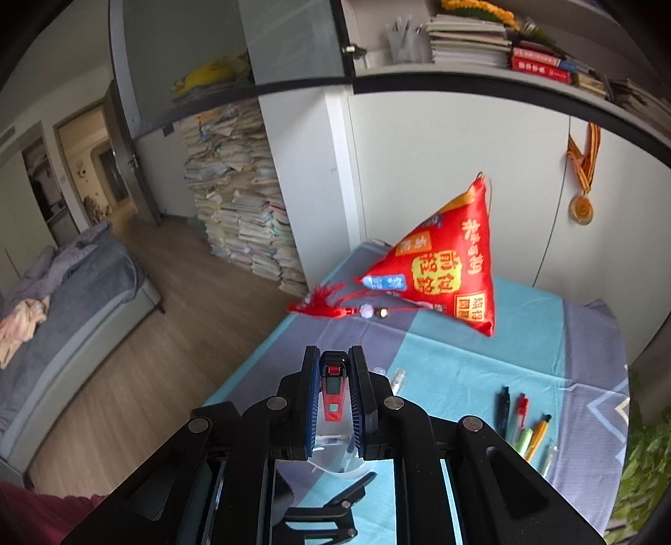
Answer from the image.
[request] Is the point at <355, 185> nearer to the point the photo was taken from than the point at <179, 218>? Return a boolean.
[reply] true
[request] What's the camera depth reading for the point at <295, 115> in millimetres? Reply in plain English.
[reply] The distance from the camera to the point at <295, 115> comes out to 559 millimetres.
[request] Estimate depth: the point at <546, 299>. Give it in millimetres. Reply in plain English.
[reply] From the lens, the point at <546, 299> is about 336 millimetres away.
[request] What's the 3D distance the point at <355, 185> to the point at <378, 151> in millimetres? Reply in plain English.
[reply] The point at <355, 185> and the point at <378, 151> are 130 millimetres apart.
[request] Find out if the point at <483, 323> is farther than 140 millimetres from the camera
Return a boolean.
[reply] true
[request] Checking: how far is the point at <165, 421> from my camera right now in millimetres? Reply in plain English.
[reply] The point at <165, 421> has a depth from the camera of 785 millimetres.
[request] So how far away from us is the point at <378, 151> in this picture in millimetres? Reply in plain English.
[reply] Looking through the camera, the point at <378, 151> is about 576 millimetres away.
